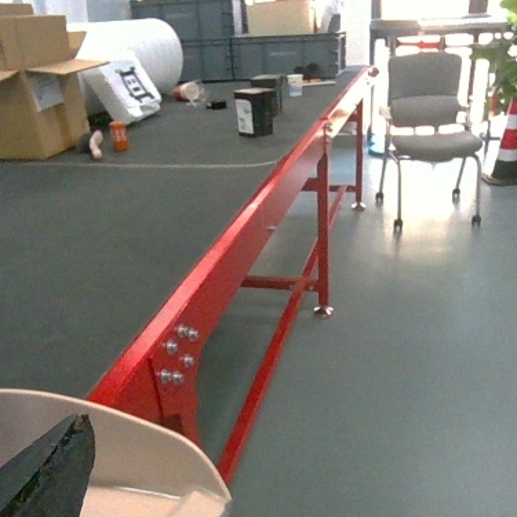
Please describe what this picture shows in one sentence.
The picture shows a long dark surface with a red metal frame, holding cardboard boxes and various small items, with a grey chair standing on the floor beyond it.
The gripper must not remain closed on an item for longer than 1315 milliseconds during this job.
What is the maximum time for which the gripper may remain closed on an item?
1315 milliseconds
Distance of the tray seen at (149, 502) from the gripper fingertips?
About 19.4 centimetres
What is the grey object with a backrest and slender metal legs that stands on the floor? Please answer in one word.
Chair
